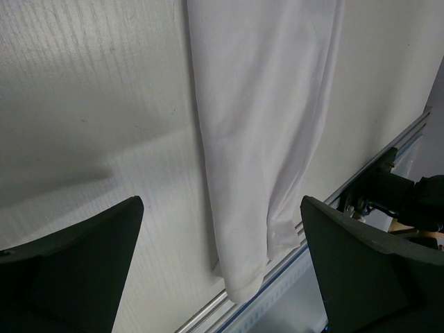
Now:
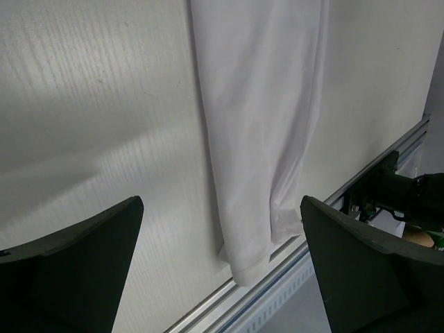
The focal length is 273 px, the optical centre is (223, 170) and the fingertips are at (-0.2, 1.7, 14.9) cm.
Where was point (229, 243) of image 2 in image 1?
[225, 265]
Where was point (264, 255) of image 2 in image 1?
[259, 273]
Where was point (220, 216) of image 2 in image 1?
[216, 239]
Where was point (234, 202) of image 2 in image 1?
[231, 226]
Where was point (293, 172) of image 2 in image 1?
[292, 188]
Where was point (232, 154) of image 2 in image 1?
[231, 181]
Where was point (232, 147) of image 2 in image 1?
[230, 174]
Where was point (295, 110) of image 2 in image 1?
[299, 126]
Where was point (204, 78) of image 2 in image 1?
[203, 108]
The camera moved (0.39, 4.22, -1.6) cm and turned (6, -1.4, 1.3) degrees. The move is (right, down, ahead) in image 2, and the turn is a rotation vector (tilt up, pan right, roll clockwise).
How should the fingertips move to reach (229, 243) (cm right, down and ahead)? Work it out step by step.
Same point in image 1: (225, 265)
Lens distortion: small
With the camera's turn undone = (225, 265) rotated by (-6, 1.4, -1.3) degrees = (234, 298)
Parallax in y = 298 - 243 = 55 px
Pixels from centre = 298 - 170 = 128 px
Depth = (focal length · move down - pixels from centre · move ahead) / parallax = (273 · 4.22 - 128 · (-1.6)) / 55 = (1152.06 - (-204.8)) / 55 = 1356.86 / 55 = 24.7 cm
Right of the camera = (x - centre x) · depth / focal length = (229 - 223) · 24.7 / 273 = 0.5 cm
Down from the camera = (y - centre y) · depth / focal length = (243 - 170) · 24.7 / 273 = 6.6 cm
From the fingertips = (right, down, depth) - fingertips = (0.5, 6.6, 24.7) - (-0.2, 1.7, 14.9) = (0.7, 4.9, 9.8) cm
Between the fingers? no
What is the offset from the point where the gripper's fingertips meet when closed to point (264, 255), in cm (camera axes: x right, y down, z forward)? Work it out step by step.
Same point in image 1: (259, 273)
Lens distortion: small
With the camera's turn undone = (259, 273) rotated by (-6, 1.4, -1.3) degrees = (270, 307)
Parallax in y = 307 - 255 = 52 px
Pixels from centre = 307 - 170 = 137 px
Depth = (focal length · move down - pixels from centre · move ahead) / parallax = (273 · 4.22 - 137 · (-1.6)) / 52 = (1152.06 - (-219.2)) / 52 = 1371.26 / 52 = 26.4 cm
Right of the camera = (x - centre x) · depth / focal length = (264 - 223) · 26.4 / 273 = 4.0 cm
Down from the camera = (y - centre y) · depth / focal length = (255 - 170) · 26.4 / 273 = 8.2 cm
From the fingertips = (right, down, depth) - fingertips = (4.0, 8.2, 26.4) - (-0.2, 1.7, 14.9) = (4.2, 6.5, 11.5) cm
Between the fingers? no
